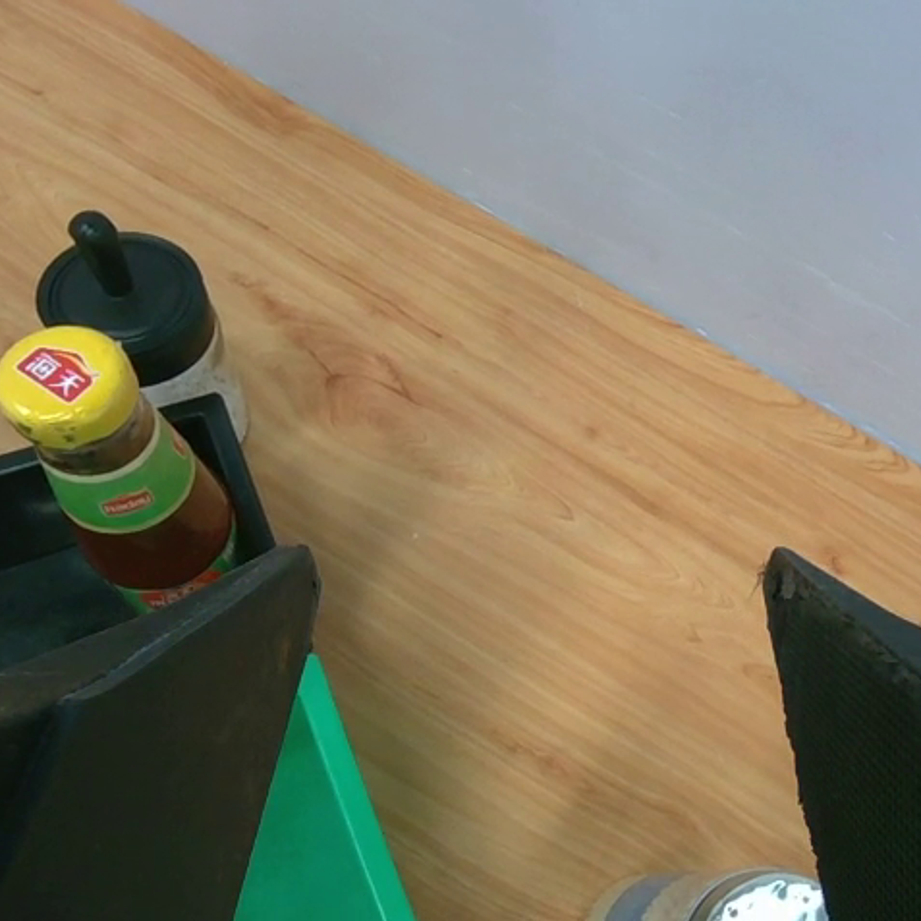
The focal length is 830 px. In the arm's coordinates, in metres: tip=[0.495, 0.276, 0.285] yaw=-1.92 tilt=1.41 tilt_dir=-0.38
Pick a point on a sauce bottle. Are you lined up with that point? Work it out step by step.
Sauce bottle: pixel (141, 501)
Going straight down, the gripper lands at: (442, 798)
Error right in the image ≈ -0.106 m
Error up in the image ≈ 0.060 m
Image right, in the arm's axes = (cos(yaw), sin(yaw)) = (cos(-1.92), sin(-1.92)) = (-0.342, -0.940)
Image up, in the arm's axes = (-sin(yaw), cos(yaw)) = (0.940, -0.342)
Move = error right × image right + error up × image up = -0.106 × (-0.342, -0.940) + 0.060 × (0.940, -0.342) = (0.093, 0.079) m
New position = tip + move = (0.495, 0.276) + (0.093, 0.079) = (0.588, 0.355) m
Length of the move = √(0.093² + 0.079²) = 0.122 m
Lined up (within 0.02 m)? 0.122 ≥ 0.02, so no
